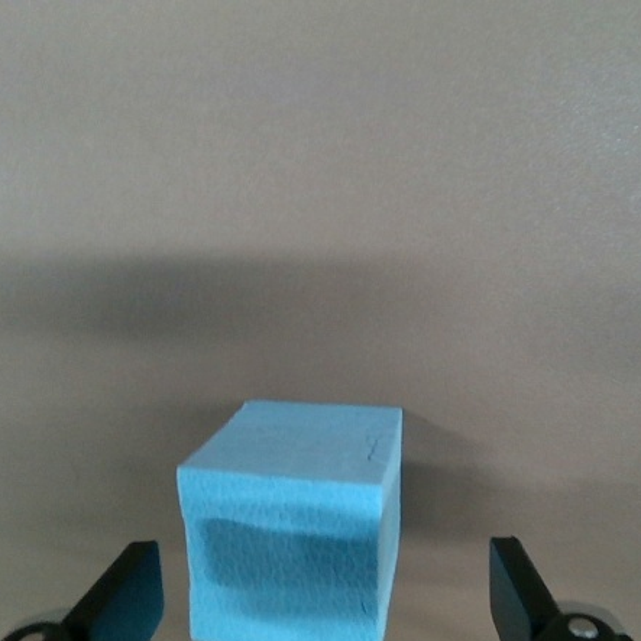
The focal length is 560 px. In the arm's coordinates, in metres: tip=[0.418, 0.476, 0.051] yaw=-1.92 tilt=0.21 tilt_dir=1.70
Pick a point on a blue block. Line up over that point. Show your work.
Blue block: pixel (291, 492)
Where the gripper would land: (327, 553)
Offset right in the picture ≈ -0.005 m
Offset up in the picture ≈ 0.027 m
Picture right, in the arm's axes = (cos(yaw), sin(yaw)) = (cos(-1.92), sin(-1.92)) = (-0.342, -0.940)
Picture up, in the arm's axes = (-sin(yaw), cos(yaw)) = (0.940, -0.342)
Move = offset right × picture right + offset up × picture up = -0.005 × (-0.342, -0.940) + 0.027 × (0.940, -0.342) = (0.027, -0.005) m
Target = tip + move = (0.418, 0.476) + (0.027, -0.005) = (0.445, 0.471) m
Distance to move = √(0.027² + (-0.005)²) = 0.027 m
Lined up already (within 0.02 m)? 0.027 ≥ 0.02, so no
